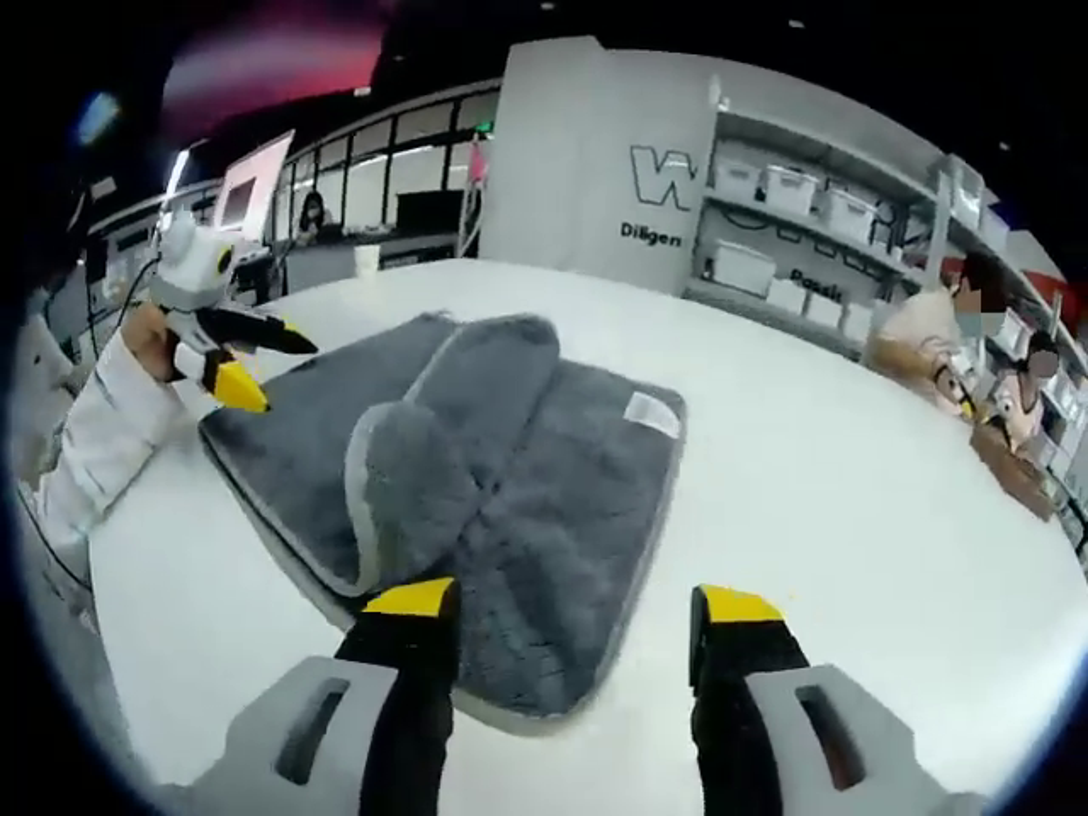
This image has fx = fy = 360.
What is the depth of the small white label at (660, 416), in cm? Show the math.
Actual size ≈ 4.8 cm
Edges: (629, 404), (678, 424)
Size in pixels = √((678 - 629)² + (424 - 404)²) = 53 px
Depth = focal length · actual size / size in pixels = 360 · 4.8 / 53 = 32.6 cm
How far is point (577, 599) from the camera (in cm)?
15.8
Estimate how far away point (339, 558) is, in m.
0.147
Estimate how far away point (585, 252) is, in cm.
253.6
